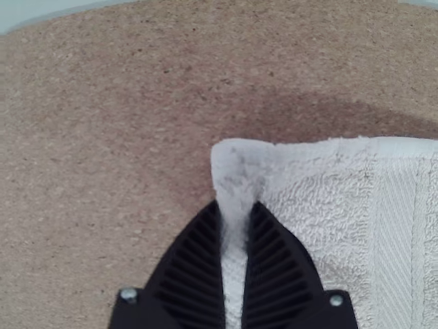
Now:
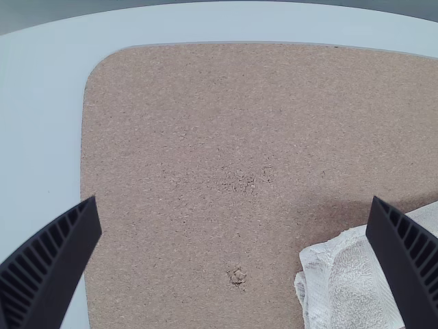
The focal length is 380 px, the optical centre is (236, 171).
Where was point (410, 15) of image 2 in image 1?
out of view
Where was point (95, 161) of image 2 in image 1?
out of view
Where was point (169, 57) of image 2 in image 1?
[93, 39]
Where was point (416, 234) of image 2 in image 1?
on the gripper
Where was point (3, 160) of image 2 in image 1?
out of view
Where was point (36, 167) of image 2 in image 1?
out of view
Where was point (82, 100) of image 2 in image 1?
out of view
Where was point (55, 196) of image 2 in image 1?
out of view
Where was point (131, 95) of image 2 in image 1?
[22, 140]
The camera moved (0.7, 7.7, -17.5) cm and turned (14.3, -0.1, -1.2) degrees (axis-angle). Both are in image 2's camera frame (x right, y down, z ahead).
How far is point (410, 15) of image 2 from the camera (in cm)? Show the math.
Same point in image 1: out of view, so can't triangulate
Estimated depth ≈ 34.4 cm
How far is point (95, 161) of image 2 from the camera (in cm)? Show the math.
Same point in image 1: out of view, so can't triangulate
Estimated depth ≈ 28.0 cm
